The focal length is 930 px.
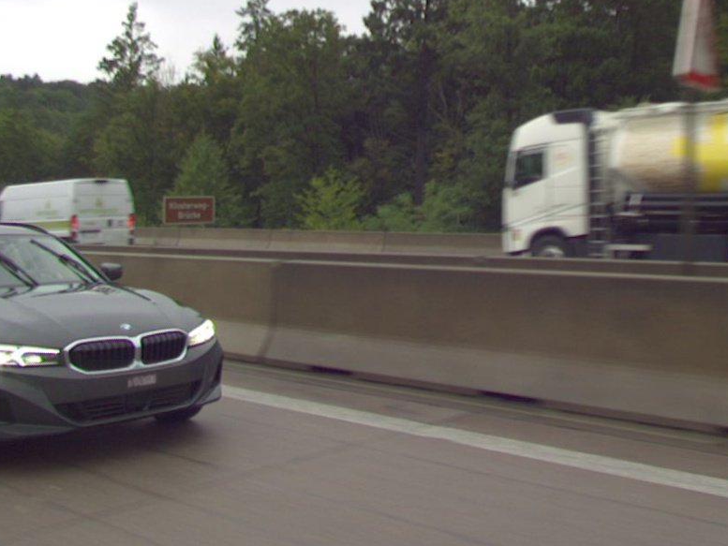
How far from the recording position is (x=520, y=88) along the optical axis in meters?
57.4

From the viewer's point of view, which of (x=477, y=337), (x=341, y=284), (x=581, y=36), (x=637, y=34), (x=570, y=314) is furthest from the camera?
(x=637, y=34)

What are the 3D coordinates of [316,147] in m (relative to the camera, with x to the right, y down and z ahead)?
(-3.33, -8.67, 65.96)

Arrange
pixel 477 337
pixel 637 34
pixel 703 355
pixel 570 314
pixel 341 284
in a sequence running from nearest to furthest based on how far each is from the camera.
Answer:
pixel 703 355 → pixel 570 314 → pixel 477 337 → pixel 341 284 → pixel 637 34

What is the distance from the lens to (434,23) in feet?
224

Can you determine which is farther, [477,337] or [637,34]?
[637,34]

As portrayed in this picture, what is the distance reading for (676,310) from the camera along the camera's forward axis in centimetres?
651

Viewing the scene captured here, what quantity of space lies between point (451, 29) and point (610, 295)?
63556 mm

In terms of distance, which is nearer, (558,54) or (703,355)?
(703,355)

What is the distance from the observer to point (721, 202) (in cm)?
1740

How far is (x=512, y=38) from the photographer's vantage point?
56.3 metres

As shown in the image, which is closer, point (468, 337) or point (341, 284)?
point (468, 337)

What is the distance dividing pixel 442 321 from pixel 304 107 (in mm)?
58190

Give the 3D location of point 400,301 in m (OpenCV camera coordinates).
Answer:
(0.33, 0.24, 8.26)

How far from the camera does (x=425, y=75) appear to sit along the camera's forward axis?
73.4 metres

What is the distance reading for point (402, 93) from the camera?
73.8 metres

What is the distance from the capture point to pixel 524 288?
24.2 ft

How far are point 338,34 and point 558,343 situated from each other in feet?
208

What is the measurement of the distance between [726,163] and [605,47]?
4769 cm

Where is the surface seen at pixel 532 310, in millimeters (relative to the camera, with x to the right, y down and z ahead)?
(1328, 279, 7312)

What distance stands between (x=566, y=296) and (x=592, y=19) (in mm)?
60295

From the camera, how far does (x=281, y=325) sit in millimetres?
9352

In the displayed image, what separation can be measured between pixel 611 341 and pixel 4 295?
495 cm
